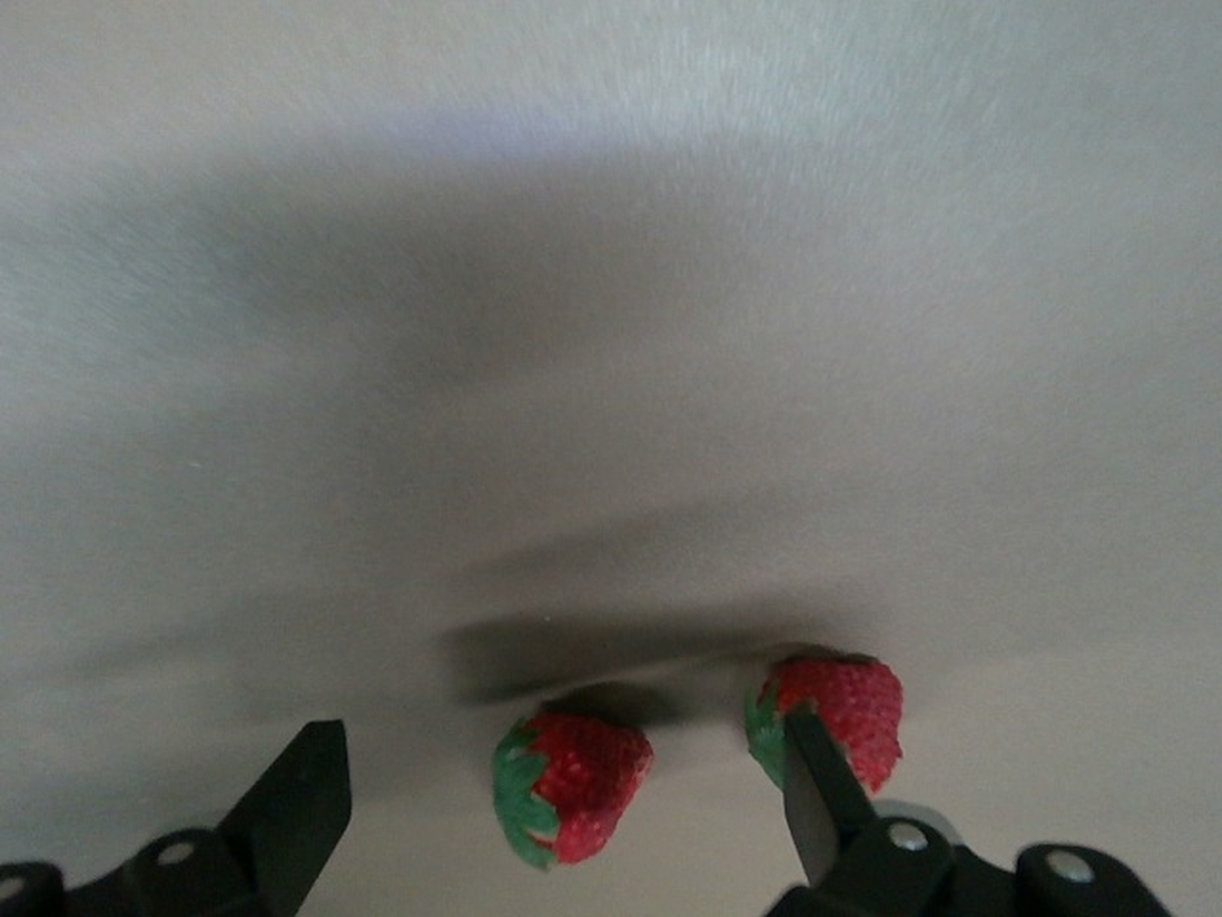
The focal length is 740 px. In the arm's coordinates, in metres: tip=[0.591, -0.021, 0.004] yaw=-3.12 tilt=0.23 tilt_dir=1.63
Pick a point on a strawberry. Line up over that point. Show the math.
Strawberry: at (569, 772)
Going straight down, the gripper lands at: (567, 730)
Error right in the picture ≈ 0.001 m
Error up in the picture ≈ -0.001 m
Picture right, in the arm's axes = (cos(yaw), sin(yaw)) = (cos(-3.12), sin(-3.12)) = (-1.000, -0.022)
Picture up, in the arm's axes = (-sin(yaw), cos(yaw)) = (0.022, -1.000)
Move = error right × picture right + error up × picture up = 0.001 × (-1.000, -0.022) + (-0.001) × (0.022, -1.000) = (-0.001, 0.001) m
Target = tip + move = (0.591, -0.021) + (-0.001, 0.001) = (0.590, -0.020) m
Length of the move = √((-0.001)² + 0.001²) = 0.001 m
Lined up already (within 0.02 m)? 0.001 < 0.02, so yes
